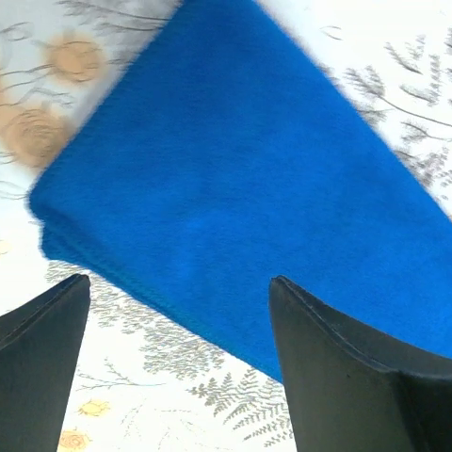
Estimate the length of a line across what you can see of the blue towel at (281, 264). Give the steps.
True size ≈ 15.0 cm
Endpoints: (204, 338), (395, 157)
Size in pixels = √((395 − 204)² + (338 − 157)²) = 263 px
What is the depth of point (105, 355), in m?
0.253
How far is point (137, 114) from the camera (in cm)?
18.1
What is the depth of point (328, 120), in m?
0.195
